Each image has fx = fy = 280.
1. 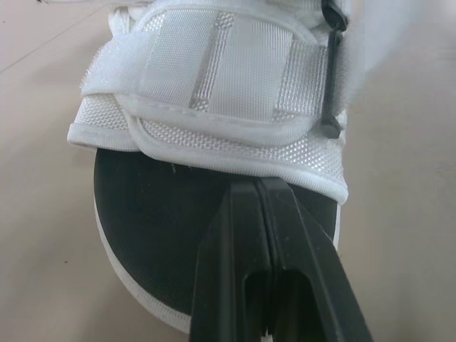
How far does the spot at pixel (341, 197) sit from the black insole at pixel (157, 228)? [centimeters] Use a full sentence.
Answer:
The distance from the black insole at pixel (157, 228) to the spot at pixel (341, 197) is 6.5 cm.
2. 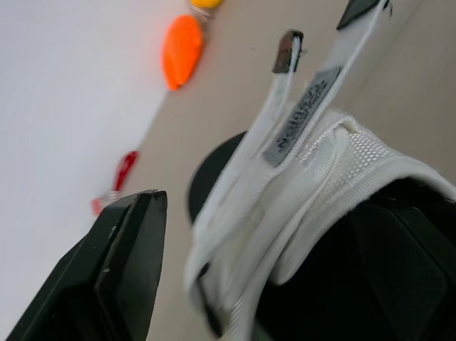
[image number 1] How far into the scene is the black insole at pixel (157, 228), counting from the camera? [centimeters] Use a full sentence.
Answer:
Measured from the camera, the black insole at pixel (157, 228) is 9.4 cm away.
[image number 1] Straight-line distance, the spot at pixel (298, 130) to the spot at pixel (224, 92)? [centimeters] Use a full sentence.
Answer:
A straight line from the spot at pixel (298, 130) to the spot at pixel (224, 92) would be 2.8 cm long.
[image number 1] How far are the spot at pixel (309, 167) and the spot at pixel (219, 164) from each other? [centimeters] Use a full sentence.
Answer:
The spot at pixel (219, 164) lies at a distance from the spot at pixel (309, 167) of about 3.0 cm.
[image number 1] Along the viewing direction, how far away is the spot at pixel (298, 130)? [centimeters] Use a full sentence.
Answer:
The spot at pixel (298, 130) lies at roughly 9.3 cm from the camera.
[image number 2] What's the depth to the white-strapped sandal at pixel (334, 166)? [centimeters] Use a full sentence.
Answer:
Looking through the camera, the white-strapped sandal at pixel (334, 166) is about 10.0 cm away.
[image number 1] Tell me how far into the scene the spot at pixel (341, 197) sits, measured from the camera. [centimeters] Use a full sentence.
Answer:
The depth at the spot at pixel (341, 197) is 10.0 cm.
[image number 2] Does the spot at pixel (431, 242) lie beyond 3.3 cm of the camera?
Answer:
Yes.
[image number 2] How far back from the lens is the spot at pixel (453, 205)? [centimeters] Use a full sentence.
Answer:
The depth at the spot at pixel (453, 205) is 6.8 cm.
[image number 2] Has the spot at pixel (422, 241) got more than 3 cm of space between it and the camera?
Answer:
Yes.
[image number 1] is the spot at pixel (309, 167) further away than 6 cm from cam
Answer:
Yes.
